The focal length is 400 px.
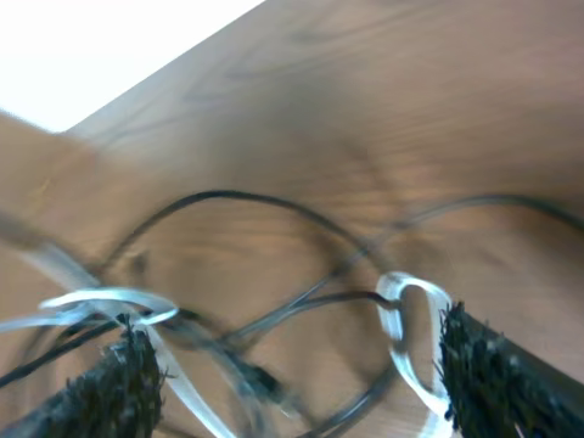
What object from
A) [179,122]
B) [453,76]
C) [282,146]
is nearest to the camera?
[453,76]

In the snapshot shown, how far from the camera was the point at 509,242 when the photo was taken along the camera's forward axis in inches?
8.93

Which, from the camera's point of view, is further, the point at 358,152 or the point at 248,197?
the point at 248,197

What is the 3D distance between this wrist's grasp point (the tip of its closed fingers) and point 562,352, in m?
0.17

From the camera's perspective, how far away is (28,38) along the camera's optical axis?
620 mm

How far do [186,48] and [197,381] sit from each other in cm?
48.5

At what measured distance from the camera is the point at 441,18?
311mm

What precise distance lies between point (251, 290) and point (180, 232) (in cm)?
14.2

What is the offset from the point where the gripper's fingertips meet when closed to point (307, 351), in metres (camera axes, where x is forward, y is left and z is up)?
(0.194, -0.013, -0.062)

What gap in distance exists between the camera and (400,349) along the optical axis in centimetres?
24.6

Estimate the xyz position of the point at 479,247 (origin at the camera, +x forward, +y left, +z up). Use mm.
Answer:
(237, -112, -17)

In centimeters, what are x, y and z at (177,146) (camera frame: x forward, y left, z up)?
(51.7, 15.2, 9.5)

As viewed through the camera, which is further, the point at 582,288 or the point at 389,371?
the point at 389,371

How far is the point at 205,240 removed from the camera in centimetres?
41.2

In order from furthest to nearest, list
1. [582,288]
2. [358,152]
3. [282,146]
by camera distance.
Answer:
[282,146]
[358,152]
[582,288]

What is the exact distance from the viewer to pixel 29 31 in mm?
604

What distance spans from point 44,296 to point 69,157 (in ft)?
0.97

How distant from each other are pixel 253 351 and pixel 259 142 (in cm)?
20.4

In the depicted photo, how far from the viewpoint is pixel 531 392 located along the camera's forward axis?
0.212 ft

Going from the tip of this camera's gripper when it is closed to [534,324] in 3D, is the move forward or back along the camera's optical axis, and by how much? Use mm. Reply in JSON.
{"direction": "forward", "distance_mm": 112}

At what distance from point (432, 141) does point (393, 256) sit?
86mm

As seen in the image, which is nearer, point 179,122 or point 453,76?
point 453,76

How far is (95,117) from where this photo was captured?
2.517 feet

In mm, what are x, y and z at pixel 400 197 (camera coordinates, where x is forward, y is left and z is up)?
(281, -77, 15)

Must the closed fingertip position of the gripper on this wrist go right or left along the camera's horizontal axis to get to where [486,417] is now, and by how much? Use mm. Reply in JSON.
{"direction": "right", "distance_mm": 33}

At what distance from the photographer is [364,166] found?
311mm

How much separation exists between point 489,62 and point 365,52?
0.375 feet
